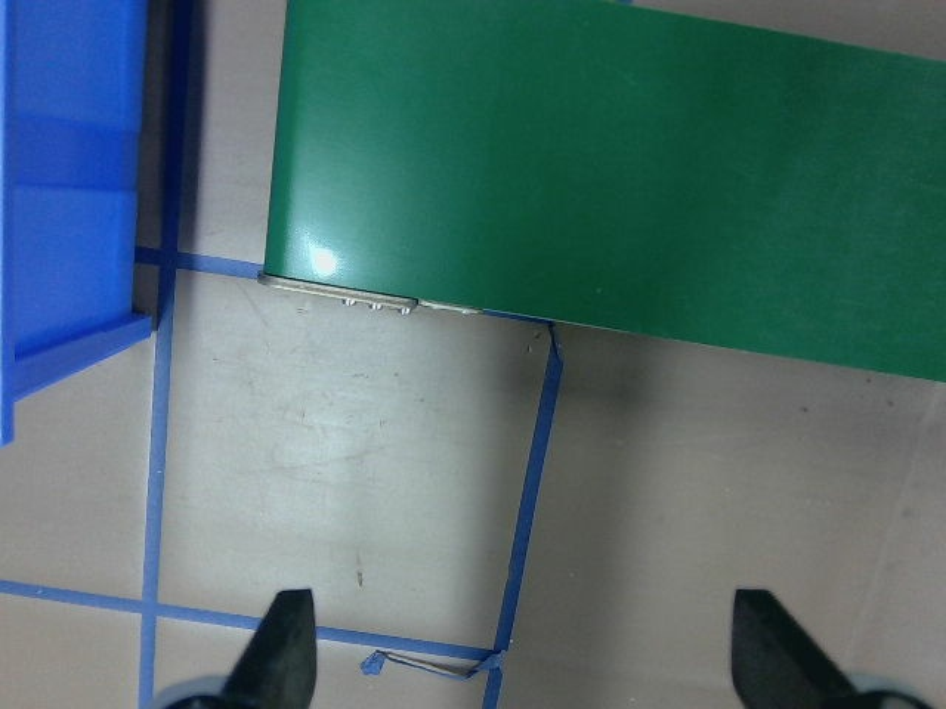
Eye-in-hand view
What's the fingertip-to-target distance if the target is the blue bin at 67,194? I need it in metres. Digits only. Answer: 0.297
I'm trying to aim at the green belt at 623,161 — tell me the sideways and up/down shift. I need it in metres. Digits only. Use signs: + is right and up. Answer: [0.057, 0.133]
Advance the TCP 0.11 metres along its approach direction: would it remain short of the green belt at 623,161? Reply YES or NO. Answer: YES.
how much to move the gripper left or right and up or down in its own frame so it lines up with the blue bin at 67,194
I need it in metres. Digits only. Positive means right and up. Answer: [-0.208, 0.117]
